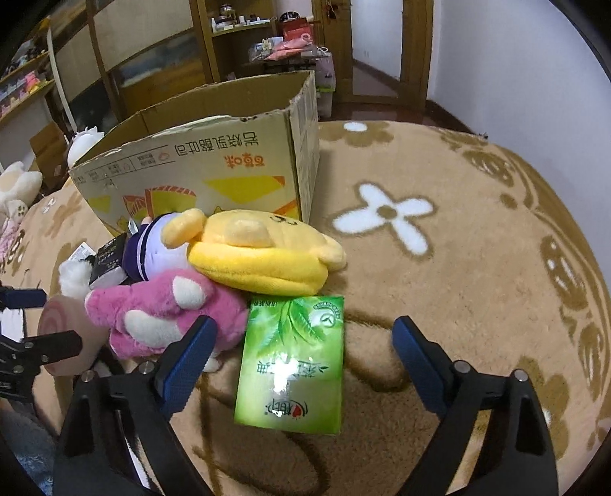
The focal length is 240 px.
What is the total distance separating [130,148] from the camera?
120 mm

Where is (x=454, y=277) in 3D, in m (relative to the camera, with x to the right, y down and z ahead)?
(0.114, 0.018, 0.153)

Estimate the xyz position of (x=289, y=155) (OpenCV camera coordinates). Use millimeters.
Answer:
(-9, -56, 126)

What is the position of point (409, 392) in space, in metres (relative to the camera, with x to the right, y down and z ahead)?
(0.062, 0.082, 0.112)

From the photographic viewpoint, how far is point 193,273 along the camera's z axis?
0.366ft

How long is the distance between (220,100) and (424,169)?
0.248 metres

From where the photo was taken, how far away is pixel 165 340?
0.117 m

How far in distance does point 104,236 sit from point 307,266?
0.300 m

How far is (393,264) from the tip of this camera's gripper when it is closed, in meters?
0.081

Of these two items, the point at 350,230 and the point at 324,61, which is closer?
the point at 350,230

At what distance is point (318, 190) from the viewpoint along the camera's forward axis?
23.0 centimetres

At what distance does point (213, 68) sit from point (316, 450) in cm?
138.5

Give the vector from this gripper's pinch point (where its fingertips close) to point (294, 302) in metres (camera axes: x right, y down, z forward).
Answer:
(-0.006, -0.010, -0.006)

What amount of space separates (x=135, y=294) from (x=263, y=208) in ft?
0.339

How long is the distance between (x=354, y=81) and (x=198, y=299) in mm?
1979

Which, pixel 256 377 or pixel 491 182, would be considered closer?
pixel 256 377

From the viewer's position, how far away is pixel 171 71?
88.3cm

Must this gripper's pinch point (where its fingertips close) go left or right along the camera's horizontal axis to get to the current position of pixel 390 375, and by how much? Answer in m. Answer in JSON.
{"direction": "right", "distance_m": 0.049}

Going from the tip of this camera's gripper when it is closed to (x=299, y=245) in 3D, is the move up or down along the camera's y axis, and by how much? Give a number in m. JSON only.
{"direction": "up", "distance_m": 0.041}

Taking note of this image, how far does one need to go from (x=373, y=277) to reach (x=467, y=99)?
5.684 ft

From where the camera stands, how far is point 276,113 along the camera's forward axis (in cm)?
10.5

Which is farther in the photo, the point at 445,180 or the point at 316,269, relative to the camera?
the point at 445,180

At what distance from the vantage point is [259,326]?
11.7 centimetres

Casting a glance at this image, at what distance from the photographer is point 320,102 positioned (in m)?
1.244

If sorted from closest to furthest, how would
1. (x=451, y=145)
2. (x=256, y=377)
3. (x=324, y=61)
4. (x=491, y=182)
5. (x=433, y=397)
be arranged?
(x=433, y=397), (x=256, y=377), (x=491, y=182), (x=451, y=145), (x=324, y=61)

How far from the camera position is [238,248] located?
0.350 feet

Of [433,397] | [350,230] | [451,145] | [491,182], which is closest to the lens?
[433,397]
